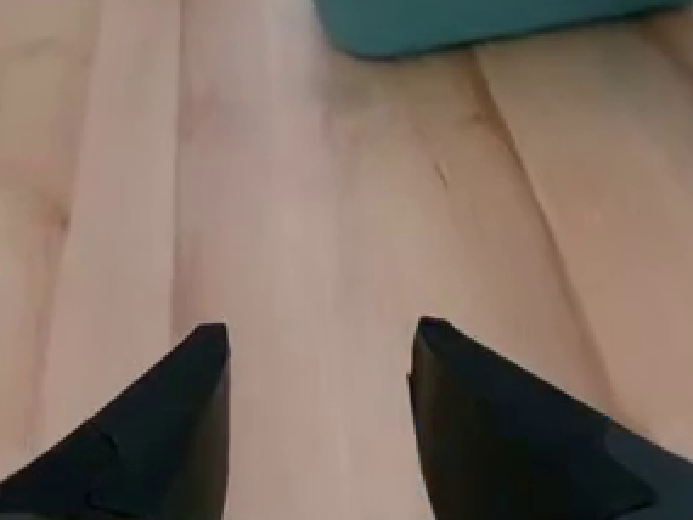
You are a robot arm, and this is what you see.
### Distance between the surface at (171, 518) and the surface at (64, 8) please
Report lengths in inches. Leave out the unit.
17

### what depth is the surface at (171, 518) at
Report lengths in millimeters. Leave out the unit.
63

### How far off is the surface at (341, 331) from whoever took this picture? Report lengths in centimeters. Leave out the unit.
27

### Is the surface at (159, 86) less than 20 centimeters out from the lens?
nope

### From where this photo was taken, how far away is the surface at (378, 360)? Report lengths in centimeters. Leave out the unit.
26

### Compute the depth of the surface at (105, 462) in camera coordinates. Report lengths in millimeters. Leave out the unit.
65

